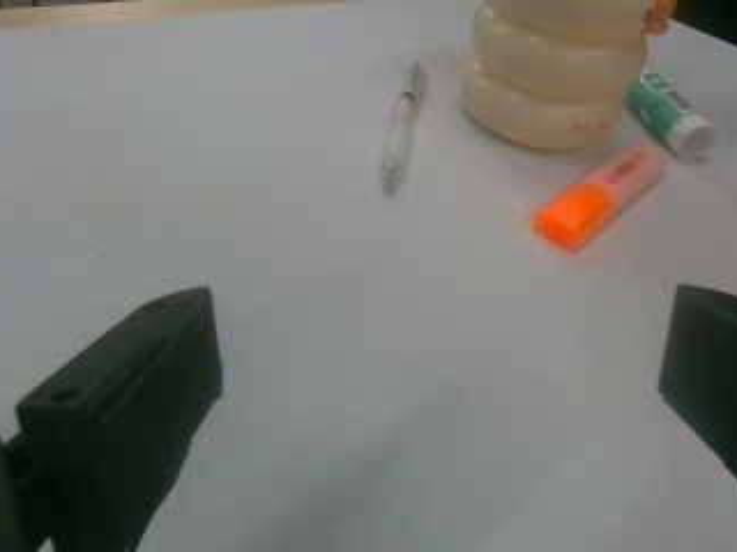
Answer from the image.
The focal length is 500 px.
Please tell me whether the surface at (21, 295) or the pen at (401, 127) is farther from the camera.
pen at (401, 127)

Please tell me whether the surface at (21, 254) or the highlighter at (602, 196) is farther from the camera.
highlighter at (602, 196)

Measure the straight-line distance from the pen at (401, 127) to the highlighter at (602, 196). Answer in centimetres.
12.0

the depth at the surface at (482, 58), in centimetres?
28.4

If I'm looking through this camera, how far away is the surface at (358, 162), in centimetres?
26.6

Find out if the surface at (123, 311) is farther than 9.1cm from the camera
yes

